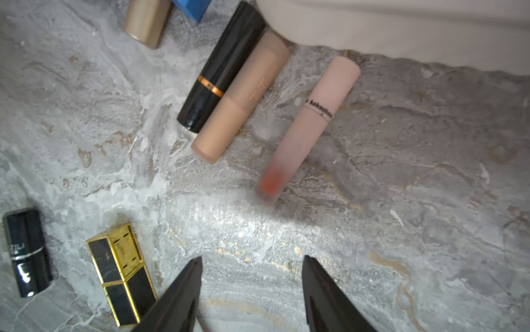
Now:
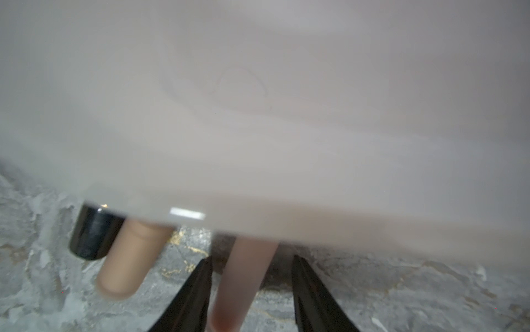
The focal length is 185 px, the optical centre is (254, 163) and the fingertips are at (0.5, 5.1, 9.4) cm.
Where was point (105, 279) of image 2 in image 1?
[200, 144]
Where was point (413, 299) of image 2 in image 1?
[426, 195]
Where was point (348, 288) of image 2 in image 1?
[373, 182]
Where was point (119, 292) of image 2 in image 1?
[208, 155]
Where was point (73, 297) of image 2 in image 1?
[159, 176]
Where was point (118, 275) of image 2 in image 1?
[208, 143]
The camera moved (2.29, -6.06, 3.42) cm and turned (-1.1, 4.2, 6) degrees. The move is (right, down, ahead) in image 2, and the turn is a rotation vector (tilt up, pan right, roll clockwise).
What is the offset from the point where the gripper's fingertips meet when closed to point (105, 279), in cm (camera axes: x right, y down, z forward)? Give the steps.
Match in image 1: (200, 144)
Lens distortion: small
Corrected for the turn = (200, 144) rotated by (1.1, -4.2, -6) degrees = (183, 147)
Parallax in y = 147 - 279 = -132 px
Pixels from centre = 147 - 163 = -16 px
Depth = (focal length × move down - pixels from centre × move ahead) / parallax = (185 × (-6.06) - (-16) × 3.42) / (-132) = (-1121.1 - (-54.72)) / (-132) = -1066.38 / (-132) = 8.1 cm
Right of the camera ≈ -6.5 cm
Down from the camera ≈ 4.7 cm
From the fingertips = (right, down, depth) - fingertips = (-6.5, 4.7, 8.1) - (0.5, 5.1, 9.4) = (-7.0, -0.4, -1.3) cm
If I closed now, would that point be between the fingertips? no
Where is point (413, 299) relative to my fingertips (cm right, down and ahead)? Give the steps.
Match in image 1: (426, 195)
Lens distortion: small
Corrected for the turn = (426, 195) rotated by (1.1, -4.2, -6) degrees = (404, 173)
Parallax in y = 173 - 299 = -126 px
Pixels from centre = 173 - 163 = 10 px
Depth = (focal length × move down - pixels from centre × move ahead) / parallax = (185 × (-6.06) - 10 × 3.42) / (-126) = (-1121.1 - 34.2) / (-126) = -1155.3 / (-126) = 9.2 cm
Right of the camera ≈ 8.0 cm
Down from the camera ≈ 6.3 cm
From the fingertips = (right, down, depth) - fingertips = (8.0, 6.3, 9.2) - (0.5, 5.1, 9.4) = (7.5, 1.2, -0.2) cm
If I closed now, would that point be between the fingertips? no
